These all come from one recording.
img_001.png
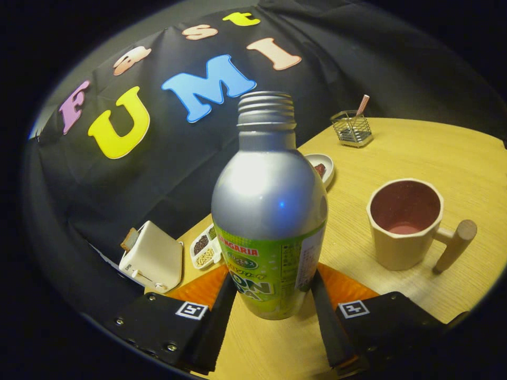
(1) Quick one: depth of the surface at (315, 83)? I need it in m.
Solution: around 0.638 m
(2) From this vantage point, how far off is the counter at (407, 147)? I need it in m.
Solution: around 0.290 m
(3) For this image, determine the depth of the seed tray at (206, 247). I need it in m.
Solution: around 0.410 m
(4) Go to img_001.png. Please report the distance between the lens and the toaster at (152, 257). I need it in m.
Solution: around 0.320 m
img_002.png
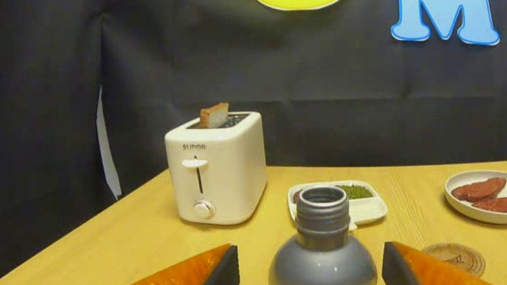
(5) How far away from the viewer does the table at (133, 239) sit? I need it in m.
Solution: around 0.375 m
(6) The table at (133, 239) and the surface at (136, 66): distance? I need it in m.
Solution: around 0.584 m
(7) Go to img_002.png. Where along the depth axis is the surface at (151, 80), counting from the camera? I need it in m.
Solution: around 0.776 m
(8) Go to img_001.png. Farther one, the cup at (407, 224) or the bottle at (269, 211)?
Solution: the cup
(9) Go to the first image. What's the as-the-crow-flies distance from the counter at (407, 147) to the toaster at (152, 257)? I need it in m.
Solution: around 0.709 m
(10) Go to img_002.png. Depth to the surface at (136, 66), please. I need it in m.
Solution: around 0.770 m
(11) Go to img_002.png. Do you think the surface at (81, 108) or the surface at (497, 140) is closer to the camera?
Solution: the surface at (497, 140)
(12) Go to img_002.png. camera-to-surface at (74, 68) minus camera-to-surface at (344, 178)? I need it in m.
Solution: around 0.115 m
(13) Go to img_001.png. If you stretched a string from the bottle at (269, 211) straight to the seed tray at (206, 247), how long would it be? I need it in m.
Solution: around 0.397 m
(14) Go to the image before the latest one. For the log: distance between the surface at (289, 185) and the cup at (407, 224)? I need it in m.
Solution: around 0.202 m
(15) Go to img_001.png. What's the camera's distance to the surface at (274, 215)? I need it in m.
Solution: around 0.071 m
